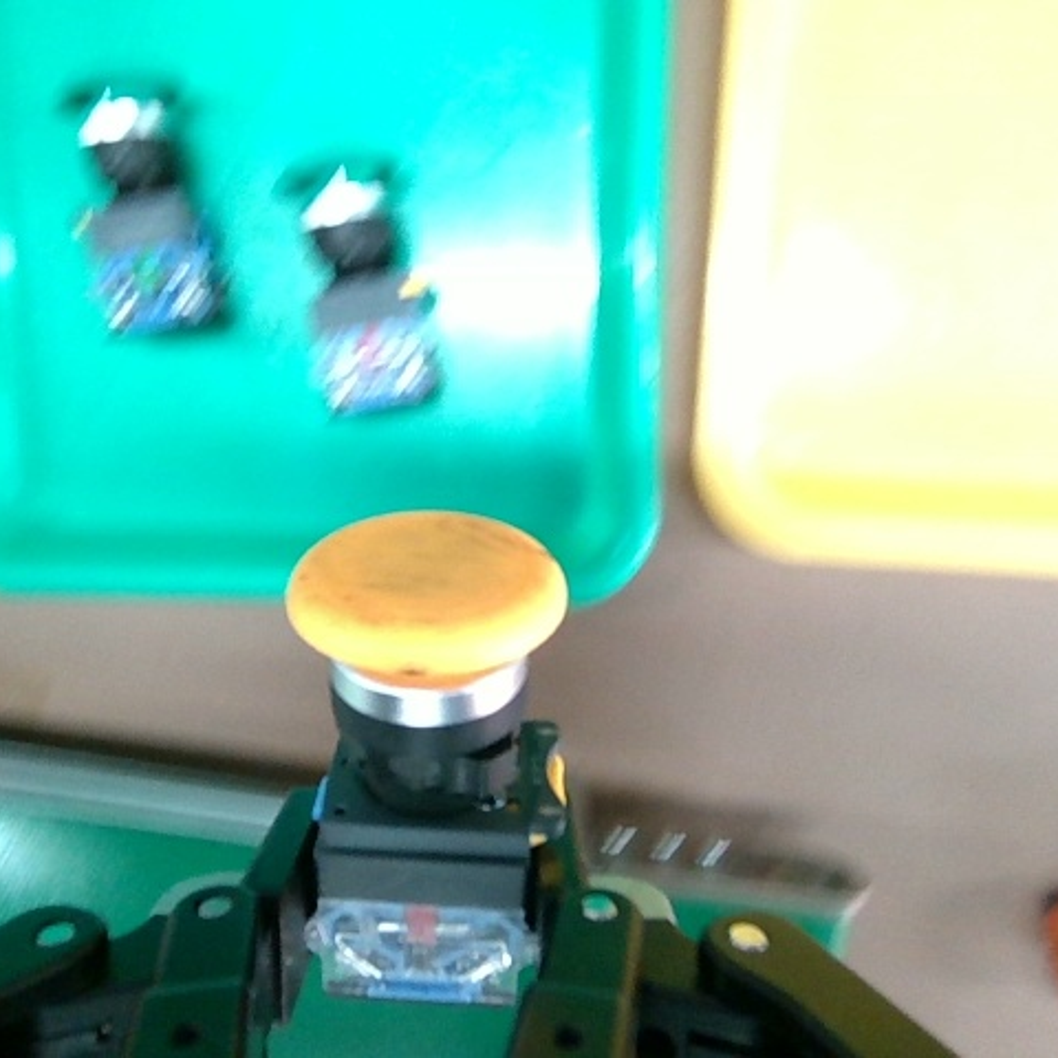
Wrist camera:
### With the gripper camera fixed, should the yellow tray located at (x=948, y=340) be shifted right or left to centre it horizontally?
left

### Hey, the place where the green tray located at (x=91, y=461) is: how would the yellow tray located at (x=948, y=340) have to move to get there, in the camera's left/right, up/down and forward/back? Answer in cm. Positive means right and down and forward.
[-29.7, 3.8, 3.1]

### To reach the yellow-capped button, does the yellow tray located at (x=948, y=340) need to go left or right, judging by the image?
left

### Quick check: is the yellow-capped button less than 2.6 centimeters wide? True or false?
false

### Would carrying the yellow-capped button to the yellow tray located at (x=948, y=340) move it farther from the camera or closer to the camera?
farther

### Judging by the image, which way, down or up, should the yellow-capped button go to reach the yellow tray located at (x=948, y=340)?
up

